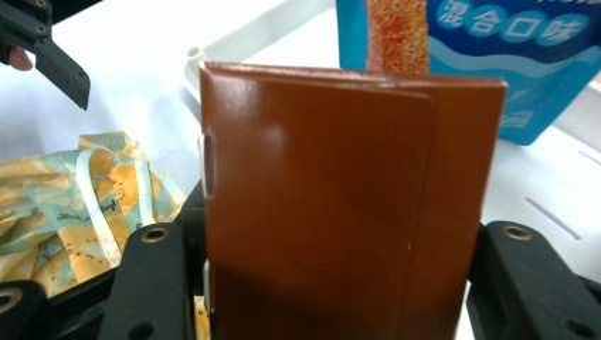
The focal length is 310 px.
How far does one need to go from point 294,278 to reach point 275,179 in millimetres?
23

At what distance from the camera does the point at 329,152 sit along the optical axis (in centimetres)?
6.0

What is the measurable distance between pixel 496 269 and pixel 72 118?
378 millimetres

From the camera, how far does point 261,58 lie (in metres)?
0.306

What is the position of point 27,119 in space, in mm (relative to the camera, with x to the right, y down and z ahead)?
(-288, -53, 324)

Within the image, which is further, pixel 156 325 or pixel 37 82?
pixel 37 82

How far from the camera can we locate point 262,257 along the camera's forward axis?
69 millimetres

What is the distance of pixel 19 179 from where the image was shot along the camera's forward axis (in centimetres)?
20.5

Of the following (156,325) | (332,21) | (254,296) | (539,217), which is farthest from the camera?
(332,21)

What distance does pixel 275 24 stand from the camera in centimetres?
30.0

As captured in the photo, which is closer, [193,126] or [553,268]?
[553,268]

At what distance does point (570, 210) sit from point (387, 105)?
209mm

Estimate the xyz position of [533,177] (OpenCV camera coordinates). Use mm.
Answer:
(158, 5, 207)

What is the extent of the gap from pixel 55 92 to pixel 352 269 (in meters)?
0.407

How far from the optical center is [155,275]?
6.1cm

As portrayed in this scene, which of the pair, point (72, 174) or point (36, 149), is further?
point (36, 149)

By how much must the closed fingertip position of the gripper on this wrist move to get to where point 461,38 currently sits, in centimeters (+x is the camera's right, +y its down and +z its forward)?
(7.5, -7.4, 4.6)

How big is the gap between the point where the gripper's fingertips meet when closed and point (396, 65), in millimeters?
124

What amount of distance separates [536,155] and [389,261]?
0.211 m

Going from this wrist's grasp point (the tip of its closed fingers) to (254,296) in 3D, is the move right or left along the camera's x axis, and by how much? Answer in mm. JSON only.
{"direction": "left", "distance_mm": 19}

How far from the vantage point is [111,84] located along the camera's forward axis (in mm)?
330

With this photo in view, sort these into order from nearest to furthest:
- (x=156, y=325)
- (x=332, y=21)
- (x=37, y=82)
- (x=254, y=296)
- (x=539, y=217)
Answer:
(x=156, y=325) → (x=254, y=296) → (x=539, y=217) → (x=332, y=21) → (x=37, y=82)

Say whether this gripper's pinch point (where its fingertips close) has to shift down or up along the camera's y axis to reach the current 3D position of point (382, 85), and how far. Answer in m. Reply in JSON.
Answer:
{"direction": "up", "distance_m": 0.022}

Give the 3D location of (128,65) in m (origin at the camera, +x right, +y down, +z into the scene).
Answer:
(-0.191, -0.116, 0.341)

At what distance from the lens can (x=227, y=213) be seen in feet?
0.223

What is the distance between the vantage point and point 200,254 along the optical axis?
79 mm

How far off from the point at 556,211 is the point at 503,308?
0.181 metres
